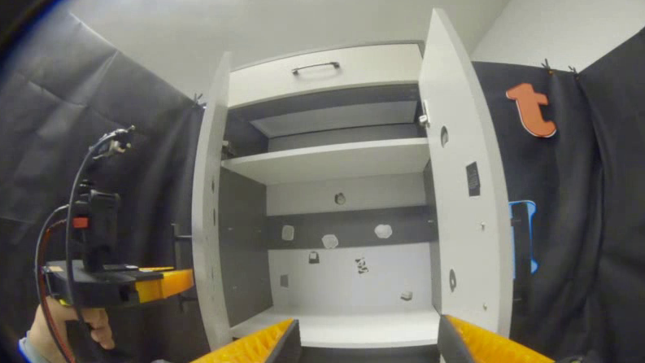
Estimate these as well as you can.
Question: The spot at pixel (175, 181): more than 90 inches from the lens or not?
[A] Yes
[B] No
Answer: [B]

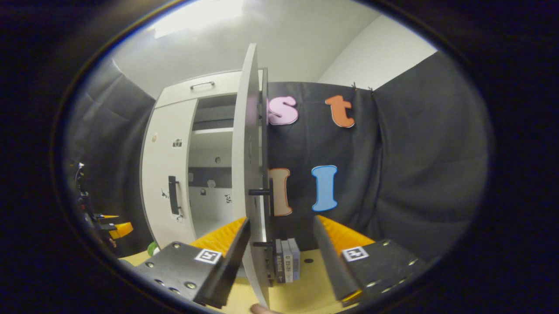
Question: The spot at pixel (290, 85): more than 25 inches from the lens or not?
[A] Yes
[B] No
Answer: [A]

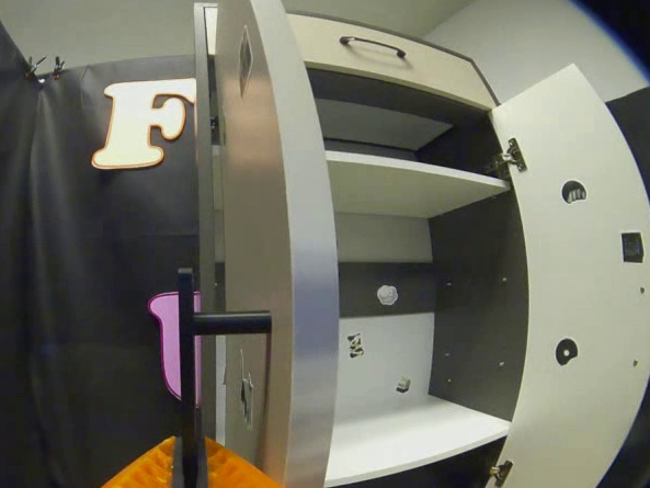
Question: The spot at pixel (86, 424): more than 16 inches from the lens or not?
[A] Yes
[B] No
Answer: [A]

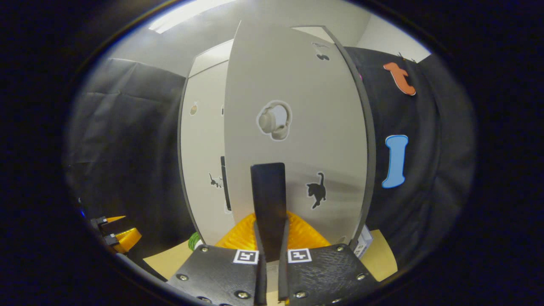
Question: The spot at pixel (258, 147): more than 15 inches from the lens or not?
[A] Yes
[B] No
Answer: [B]

